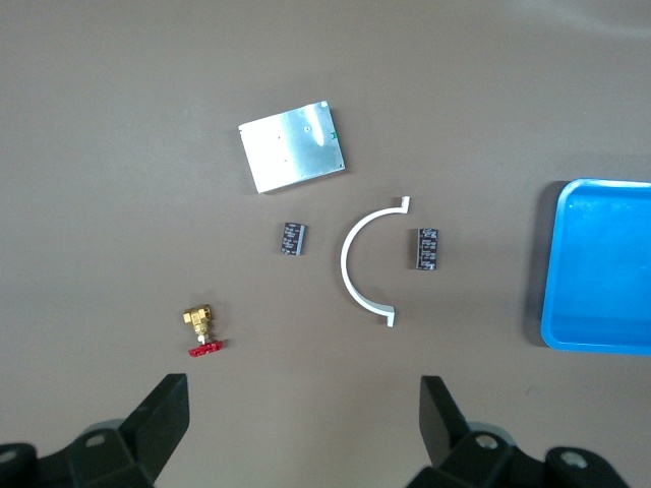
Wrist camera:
Which gripper-frame move puts the fingers right at the silver metal plate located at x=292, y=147? No need to be exact. Left 42 mm, up 169 mm, forward 412 mm.
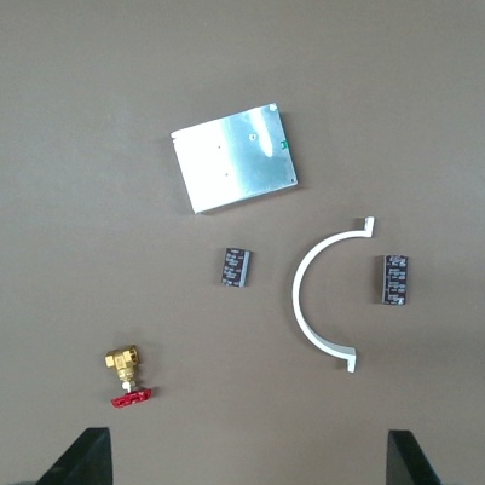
Which gripper-frame move puts the fingers right at the silver metal plate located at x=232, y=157? No need to be exact. Left 45 mm, up 171 mm, forward 413 mm.
